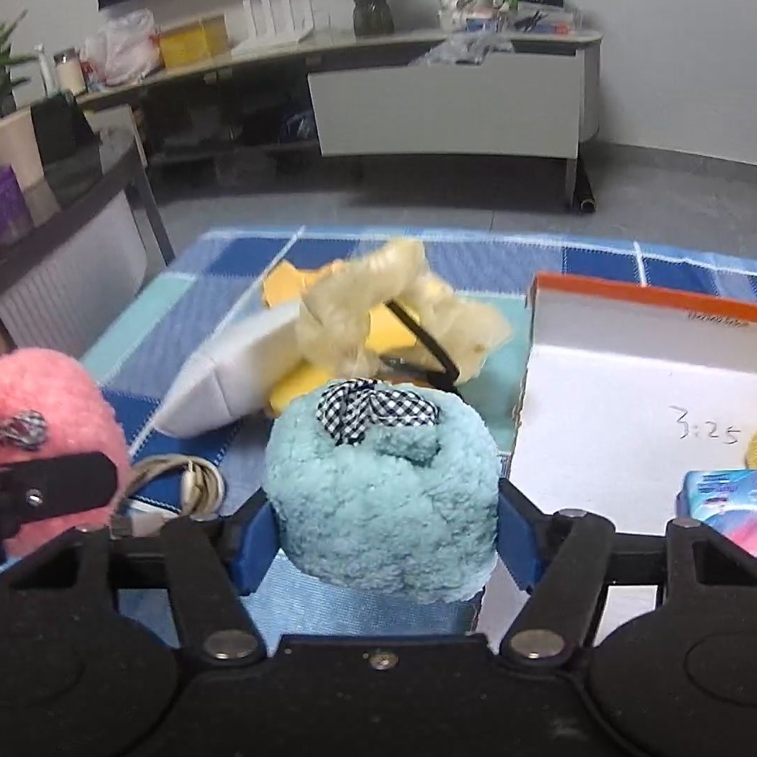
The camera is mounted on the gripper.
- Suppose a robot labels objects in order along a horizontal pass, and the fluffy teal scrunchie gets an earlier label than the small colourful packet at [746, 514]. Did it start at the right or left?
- Left.
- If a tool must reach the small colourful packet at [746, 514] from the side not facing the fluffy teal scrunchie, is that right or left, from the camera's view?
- Right.
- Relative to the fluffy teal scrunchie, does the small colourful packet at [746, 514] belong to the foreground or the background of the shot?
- The background.
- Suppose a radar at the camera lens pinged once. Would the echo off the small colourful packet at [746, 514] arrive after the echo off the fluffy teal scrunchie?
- Yes.
